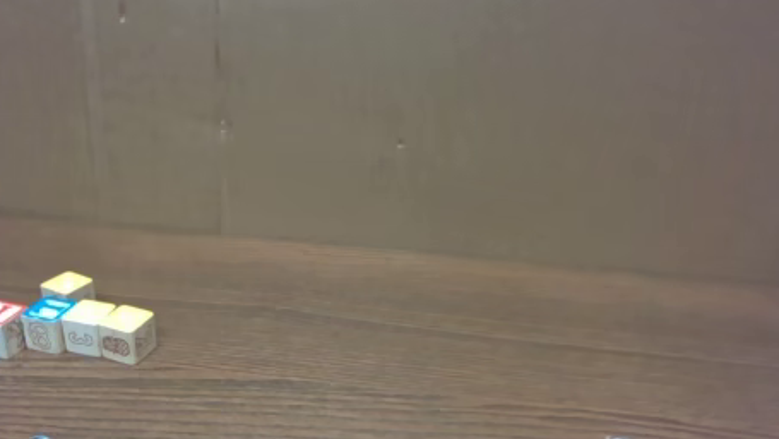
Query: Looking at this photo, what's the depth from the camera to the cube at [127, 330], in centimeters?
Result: Approximately 40.4cm.
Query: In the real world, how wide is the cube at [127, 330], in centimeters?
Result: Approximately 3.9cm.
